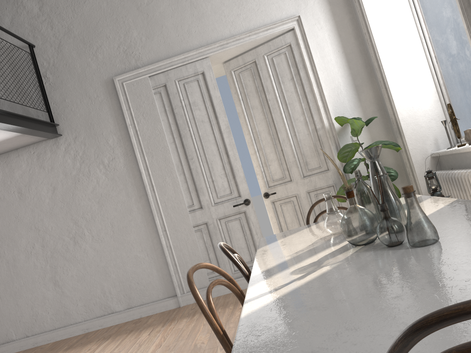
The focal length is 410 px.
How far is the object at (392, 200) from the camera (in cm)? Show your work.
Edges: (381, 175), (405, 226)
Physical size ≈ 24.2 cm
Size in pixels = √((405 - 381)² + (226 - 175)²) = 56 px
Depth = focal length · physical size / size in pixels = 410 · 24.2 / 56 = 177.2 cm
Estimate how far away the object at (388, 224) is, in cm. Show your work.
Edges: (379, 176), (396, 246)
Physical size ≈ 27.3 cm
Size in pixels = √((396 - 379)² + (246 - 176)²) = 72 px
Depth = focal length · physical size / size in pixels = 410 · 27.3 / 72 = 155.5 cm
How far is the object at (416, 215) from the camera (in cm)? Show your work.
Edges: (408, 185), (425, 246)
Physical size ≈ 22.4 cm
Size in pixels = √((425 - 408)² + (246 - 185)²) = 63 px
Depth = focal length · physical size / size in pixels = 410 · 22.4 / 63 = 145.8 cm
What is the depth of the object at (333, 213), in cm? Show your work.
Edges: (330, 192), (332, 234)
Physical size ≈ 22.4 cm
Size in pixels = √((332 - 330)² + (234 - 192)²) = 42 px
Depth = focal length · physical size / size in pixels = 410 · 22.4 / 42 = 218.7 cm
